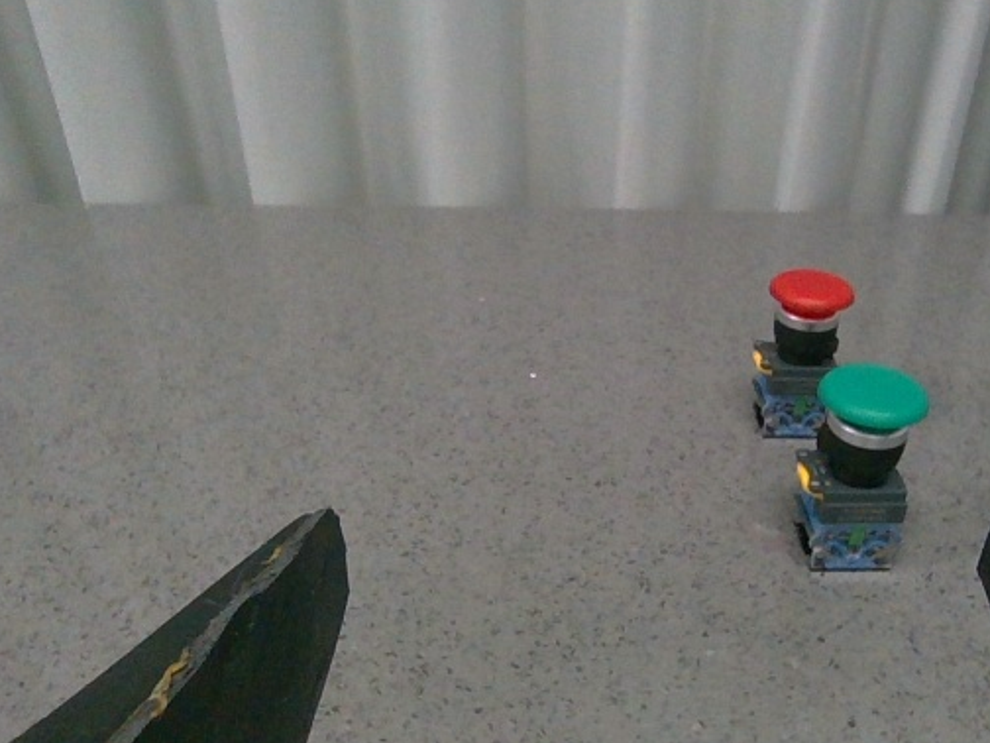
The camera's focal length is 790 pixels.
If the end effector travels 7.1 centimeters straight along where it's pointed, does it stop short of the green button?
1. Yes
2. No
1
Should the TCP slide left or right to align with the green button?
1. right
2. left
1
